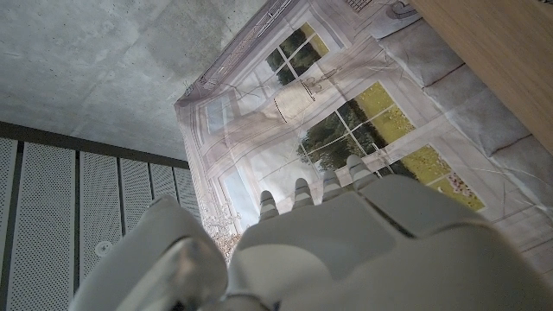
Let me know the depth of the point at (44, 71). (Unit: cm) 78.2 centimetres.
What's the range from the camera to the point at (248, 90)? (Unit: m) 0.761 metres.
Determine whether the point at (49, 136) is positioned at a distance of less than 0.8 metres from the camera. No.
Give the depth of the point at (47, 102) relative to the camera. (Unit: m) 0.884 metres.
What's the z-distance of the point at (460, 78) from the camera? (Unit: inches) 17.4 inches.
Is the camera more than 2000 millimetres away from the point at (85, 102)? No.
